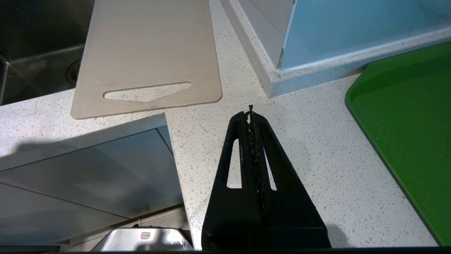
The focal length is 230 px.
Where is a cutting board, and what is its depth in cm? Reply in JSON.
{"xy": [149, 47], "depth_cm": 40.6}
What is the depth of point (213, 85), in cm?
36.1
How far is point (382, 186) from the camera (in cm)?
28.7
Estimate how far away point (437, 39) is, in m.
0.363
